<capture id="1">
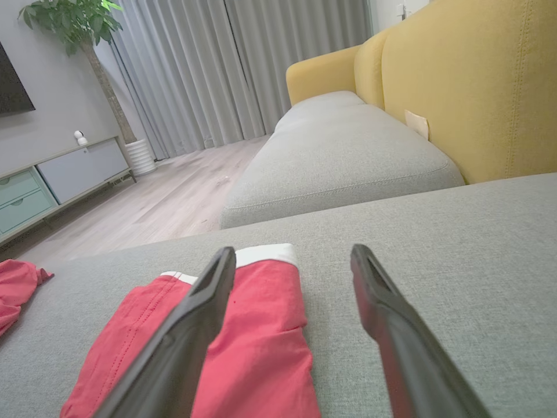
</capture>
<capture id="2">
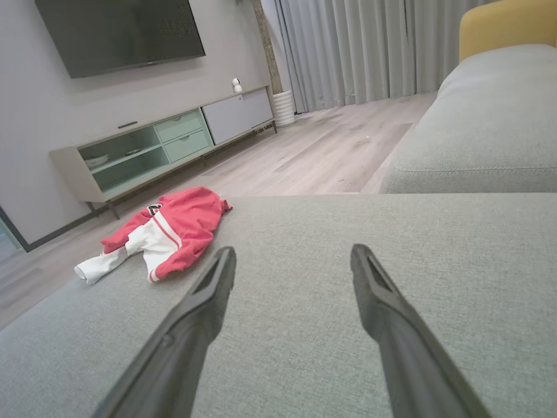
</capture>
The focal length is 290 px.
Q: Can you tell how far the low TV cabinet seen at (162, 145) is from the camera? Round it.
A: Depth: 2.2 meters.
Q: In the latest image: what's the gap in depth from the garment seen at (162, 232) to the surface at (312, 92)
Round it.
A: About 3.6 meters further away.
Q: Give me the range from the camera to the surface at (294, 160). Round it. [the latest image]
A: Roughly 2.1 meters.
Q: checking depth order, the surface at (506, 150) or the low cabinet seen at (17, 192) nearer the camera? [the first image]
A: Should be the surface at (506, 150).
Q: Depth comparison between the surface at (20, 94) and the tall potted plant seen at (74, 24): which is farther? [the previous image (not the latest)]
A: The tall potted plant seen at (74, 24) lies farther out.
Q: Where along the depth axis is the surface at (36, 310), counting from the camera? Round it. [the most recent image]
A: Roughly 0.4 meters from the viewpoint.
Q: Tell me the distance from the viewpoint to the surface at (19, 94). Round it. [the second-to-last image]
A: It's roughly 2.4 meters from the lens.
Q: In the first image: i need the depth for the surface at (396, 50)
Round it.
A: It's 1.1 meters away.
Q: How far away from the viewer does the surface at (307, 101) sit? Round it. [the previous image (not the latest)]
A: About 2.6 meters.
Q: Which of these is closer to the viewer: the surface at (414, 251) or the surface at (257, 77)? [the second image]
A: The surface at (414, 251) is in front.
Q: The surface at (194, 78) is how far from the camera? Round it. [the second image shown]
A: Estimated at 2.8 meters.
